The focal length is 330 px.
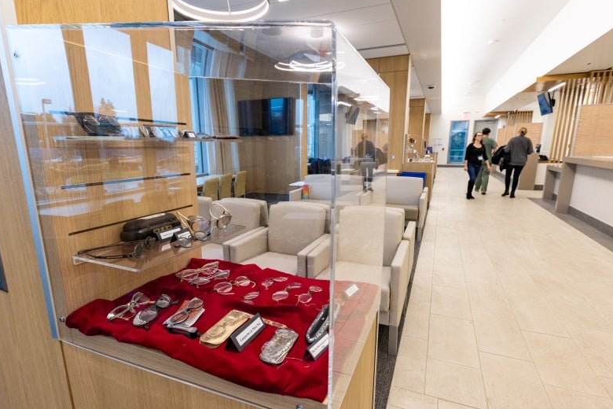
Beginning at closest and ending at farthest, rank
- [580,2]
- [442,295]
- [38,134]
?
1. [38,134]
2. [442,295]
3. [580,2]

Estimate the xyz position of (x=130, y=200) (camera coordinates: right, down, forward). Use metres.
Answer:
(-0.61, -0.01, 1.12)

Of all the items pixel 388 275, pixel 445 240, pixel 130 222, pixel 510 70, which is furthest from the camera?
pixel 510 70

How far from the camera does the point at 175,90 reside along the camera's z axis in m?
1.25

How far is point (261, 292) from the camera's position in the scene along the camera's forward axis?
108 centimetres

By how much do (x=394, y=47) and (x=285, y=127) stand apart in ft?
19.0

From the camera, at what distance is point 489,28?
7.12 meters

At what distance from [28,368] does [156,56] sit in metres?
1.12

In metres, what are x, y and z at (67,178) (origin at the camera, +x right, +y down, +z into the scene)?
(-0.70, -0.07, 0.94)

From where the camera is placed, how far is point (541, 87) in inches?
356

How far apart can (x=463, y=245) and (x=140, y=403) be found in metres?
4.61

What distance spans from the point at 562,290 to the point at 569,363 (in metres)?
1.33

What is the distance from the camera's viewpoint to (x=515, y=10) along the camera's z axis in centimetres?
629

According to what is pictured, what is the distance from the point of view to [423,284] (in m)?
3.38

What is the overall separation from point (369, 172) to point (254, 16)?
10.7ft

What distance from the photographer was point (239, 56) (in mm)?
1090

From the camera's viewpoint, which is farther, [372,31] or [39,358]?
[372,31]

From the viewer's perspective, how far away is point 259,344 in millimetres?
791

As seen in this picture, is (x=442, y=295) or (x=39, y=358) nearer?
(x=39, y=358)

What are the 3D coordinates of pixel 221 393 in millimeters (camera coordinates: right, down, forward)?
(-197, 437, 731)

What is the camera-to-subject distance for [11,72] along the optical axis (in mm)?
810

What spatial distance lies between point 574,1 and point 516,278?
5.72m

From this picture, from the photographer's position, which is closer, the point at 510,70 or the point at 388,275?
the point at 388,275
